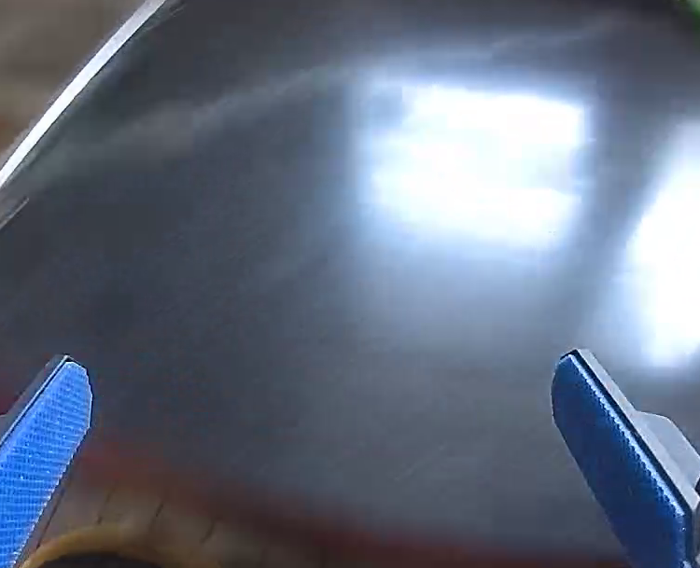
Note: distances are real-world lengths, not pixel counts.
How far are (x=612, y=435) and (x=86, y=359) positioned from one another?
0.793 feet

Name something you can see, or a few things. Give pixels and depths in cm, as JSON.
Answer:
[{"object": "dark glossy countertop", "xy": [314, 189], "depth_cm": 31.8}]

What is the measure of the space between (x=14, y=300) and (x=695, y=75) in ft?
1.656

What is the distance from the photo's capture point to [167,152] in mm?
337

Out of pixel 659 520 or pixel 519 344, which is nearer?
pixel 659 520

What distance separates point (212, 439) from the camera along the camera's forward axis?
0.239 meters

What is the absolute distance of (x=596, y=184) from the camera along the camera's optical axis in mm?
317

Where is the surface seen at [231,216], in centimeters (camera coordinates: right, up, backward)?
(-6.4, 3.6, -30.7)

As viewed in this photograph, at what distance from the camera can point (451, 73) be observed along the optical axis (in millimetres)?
376

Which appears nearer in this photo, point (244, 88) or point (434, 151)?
point (434, 151)

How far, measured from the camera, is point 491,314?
27.2 centimetres

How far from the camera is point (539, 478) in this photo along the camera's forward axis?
22.7cm

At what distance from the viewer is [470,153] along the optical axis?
33.2 cm

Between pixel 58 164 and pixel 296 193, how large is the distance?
162mm

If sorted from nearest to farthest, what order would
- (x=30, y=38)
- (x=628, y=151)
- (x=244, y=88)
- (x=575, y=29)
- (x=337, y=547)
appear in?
(x=337, y=547) < (x=628, y=151) < (x=244, y=88) < (x=575, y=29) < (x=30, y=38)

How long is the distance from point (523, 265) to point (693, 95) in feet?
0.747

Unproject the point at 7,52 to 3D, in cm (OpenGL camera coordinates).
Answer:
(-41.9, 27.0, -56.7)

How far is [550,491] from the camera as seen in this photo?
224mm
